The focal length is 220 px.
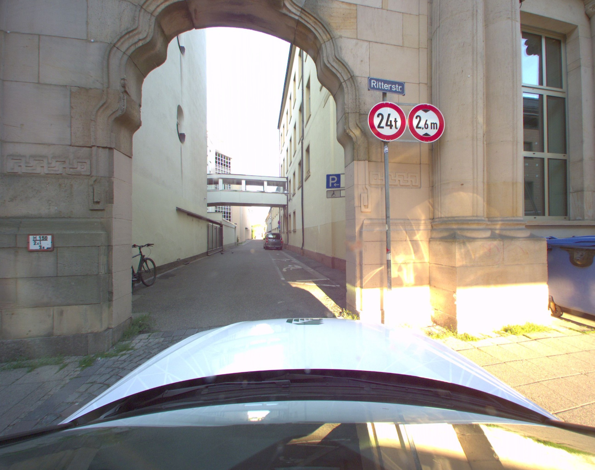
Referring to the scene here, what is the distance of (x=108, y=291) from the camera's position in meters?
2.86

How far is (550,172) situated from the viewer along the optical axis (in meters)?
4.81

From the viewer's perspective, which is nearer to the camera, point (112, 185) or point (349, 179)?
point (112, 185)

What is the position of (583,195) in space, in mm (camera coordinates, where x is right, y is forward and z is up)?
(5603, 4421, 748)

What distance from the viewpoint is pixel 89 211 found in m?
2.87

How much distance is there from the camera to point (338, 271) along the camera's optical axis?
7.71 m

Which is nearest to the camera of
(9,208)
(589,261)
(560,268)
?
(9,208)

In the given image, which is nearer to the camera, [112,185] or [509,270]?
[112,185]

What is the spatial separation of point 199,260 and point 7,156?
9.16 meters

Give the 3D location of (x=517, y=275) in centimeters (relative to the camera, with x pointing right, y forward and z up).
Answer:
(323, 334, -62)

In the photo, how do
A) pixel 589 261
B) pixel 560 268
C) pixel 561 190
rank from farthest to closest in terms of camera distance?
pixel 561 190 > pixel 560 268 > pixel 589 261

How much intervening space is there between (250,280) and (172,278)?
244cm

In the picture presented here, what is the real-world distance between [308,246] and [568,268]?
1037 cm

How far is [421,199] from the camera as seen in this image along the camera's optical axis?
3.76 m

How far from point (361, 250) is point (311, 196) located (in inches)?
356

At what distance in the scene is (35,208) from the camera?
2773 mm

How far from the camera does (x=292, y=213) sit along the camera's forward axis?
63.3 ft

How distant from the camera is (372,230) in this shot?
11.5ft

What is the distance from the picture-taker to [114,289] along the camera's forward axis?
9.53ft

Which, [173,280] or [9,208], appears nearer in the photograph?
[9,208]

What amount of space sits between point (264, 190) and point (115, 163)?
19.1m

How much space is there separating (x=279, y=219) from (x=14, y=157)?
29.9 meters

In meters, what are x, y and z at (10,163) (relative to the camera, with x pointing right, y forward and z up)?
(-3.58, 2.73, 0.85)
